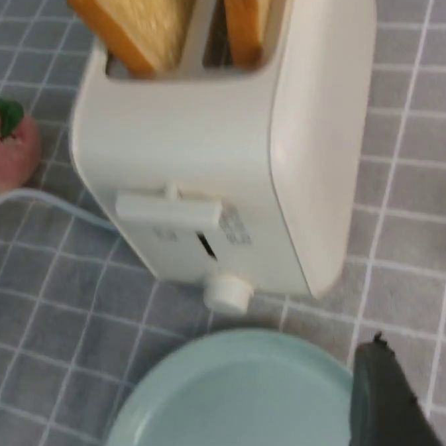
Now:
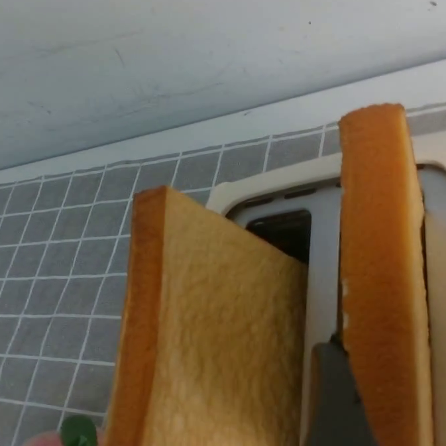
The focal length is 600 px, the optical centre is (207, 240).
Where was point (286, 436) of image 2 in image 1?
[187, 10]
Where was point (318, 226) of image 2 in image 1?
out of view
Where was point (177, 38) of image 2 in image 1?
out of view
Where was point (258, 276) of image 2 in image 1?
out of view
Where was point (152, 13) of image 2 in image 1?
out of view
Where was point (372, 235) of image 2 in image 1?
out of view
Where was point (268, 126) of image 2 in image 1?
out of view
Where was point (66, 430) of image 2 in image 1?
out of view
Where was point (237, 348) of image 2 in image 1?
out of view
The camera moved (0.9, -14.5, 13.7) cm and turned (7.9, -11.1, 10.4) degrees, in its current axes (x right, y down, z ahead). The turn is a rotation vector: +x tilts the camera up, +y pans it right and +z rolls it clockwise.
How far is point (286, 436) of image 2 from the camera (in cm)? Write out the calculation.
In image 1: (187, 10)
Lens distortion: small
Without the rotation = (187, 10) rotated by (-7.9, 11.1, -10.4) degrees = (269, 96)
Shift in y = 96 - 436 = -340 px
Pixels from centre = 96 - 240 = -144 px
Depth = (focal length * move down - pixels from centre * move ahead) / shift = (600 * (-14.5) - (-144) * 13.7) / (-340) = (-8700 - (-1972.8)) / (-340) = -6727.2 / (-340) = 19.8 cm
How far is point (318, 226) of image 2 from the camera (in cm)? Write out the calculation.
In image 1: out of view, so can't triangulate
Depth ≈ 22.1 cm
